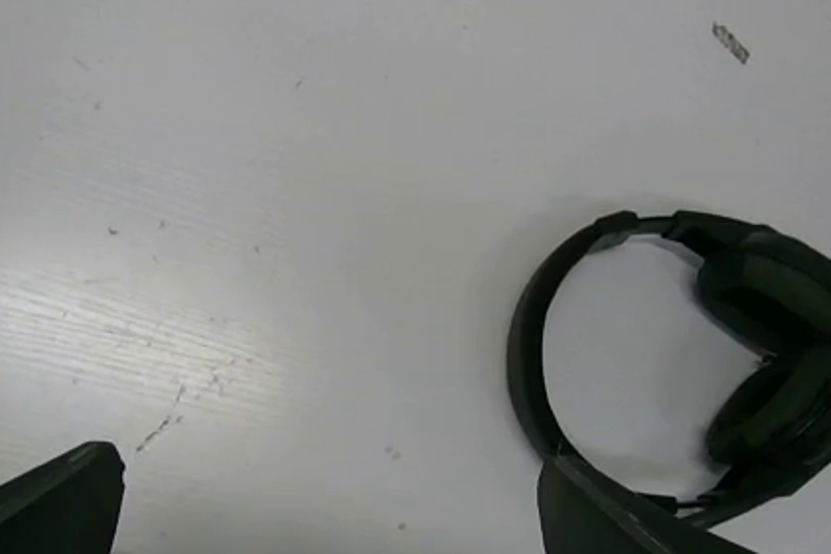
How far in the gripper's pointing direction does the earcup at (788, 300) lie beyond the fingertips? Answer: 21.0 cm.
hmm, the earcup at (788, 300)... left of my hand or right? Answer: Right.
